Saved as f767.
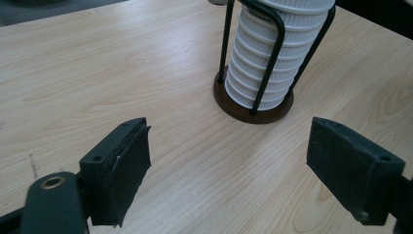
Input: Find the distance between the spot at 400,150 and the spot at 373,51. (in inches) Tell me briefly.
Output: 9.0 inches
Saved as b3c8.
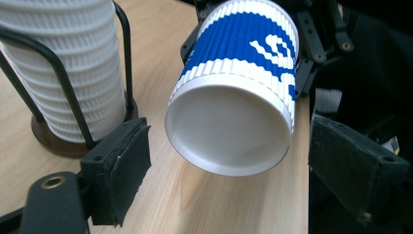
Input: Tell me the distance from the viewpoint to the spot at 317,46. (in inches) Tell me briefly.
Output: 5.8 inches from the camera.
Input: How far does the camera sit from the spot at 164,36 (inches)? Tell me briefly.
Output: About 15.8 inches.
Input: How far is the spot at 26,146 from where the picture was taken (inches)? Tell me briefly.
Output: 8.2 inches or so.
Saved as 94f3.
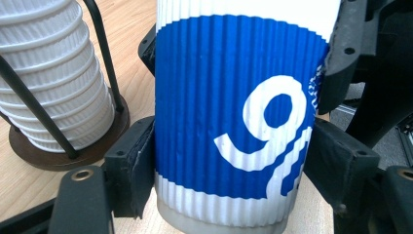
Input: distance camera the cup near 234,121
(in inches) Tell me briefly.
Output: The depth is 2.4 inches.
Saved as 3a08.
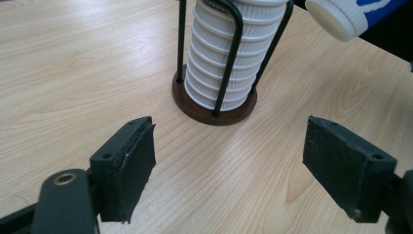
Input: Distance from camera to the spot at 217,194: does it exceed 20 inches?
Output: No.
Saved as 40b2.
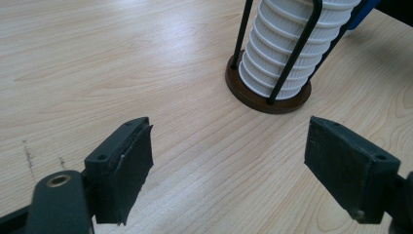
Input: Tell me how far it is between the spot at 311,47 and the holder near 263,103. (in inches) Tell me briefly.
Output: They're about 2.9 inches apart.
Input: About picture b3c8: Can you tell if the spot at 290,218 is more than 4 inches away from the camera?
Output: Yes.
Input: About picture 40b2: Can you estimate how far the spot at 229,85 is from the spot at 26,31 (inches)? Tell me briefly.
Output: It's about 10.3 inches.
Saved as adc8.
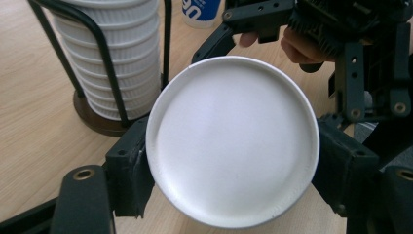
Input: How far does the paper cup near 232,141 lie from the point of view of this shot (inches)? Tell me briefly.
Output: It's roughly 2.9 inches from the lens.
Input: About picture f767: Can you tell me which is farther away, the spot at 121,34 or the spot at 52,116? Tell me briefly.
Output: I'd go with the spot at 121,34.
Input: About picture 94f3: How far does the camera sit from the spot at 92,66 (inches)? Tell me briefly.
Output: Around 6.4 inches.
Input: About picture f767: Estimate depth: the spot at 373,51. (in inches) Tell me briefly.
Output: Depth: 15.4 inches.
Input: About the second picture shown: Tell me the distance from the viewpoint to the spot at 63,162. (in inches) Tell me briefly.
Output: 8.2 inches.
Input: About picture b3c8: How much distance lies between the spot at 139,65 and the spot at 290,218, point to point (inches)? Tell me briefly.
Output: I get 11.5 inches.
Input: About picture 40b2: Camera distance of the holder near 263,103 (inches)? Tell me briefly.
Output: About 9.1 inches from the camera.
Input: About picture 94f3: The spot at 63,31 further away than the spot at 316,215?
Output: No.
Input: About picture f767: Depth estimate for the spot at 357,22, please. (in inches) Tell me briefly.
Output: 18.1 inches from the camera.
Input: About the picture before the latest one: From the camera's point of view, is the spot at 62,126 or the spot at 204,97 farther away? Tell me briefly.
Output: The spot at 204,97, I'd say.
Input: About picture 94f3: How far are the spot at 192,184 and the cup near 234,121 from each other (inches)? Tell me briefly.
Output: ~1.0 inches
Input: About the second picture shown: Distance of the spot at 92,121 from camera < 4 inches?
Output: No.
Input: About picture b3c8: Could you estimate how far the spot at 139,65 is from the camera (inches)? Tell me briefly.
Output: Approximately 13.1 inches.
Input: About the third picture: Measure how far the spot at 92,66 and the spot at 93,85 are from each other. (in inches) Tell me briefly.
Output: I get 0.6 inches.
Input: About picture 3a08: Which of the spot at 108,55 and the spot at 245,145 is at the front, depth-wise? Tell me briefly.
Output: Should be the spot at 245,145.
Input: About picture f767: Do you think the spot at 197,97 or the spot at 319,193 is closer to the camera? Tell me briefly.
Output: Should be the spot at 319,193.
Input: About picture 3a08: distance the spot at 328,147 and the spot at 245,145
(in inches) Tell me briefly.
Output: Approximately 5.9 inches.
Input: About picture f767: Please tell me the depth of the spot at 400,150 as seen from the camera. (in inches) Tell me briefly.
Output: Approximately 9.9 inches.
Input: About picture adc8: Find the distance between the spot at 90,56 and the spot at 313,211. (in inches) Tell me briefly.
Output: About 9.4 inches apart.
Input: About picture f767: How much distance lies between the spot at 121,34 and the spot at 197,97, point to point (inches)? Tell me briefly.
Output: Estimated: 7.2 inches.
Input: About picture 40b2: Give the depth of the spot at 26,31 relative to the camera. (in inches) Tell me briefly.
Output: It's 10.3 inches away.
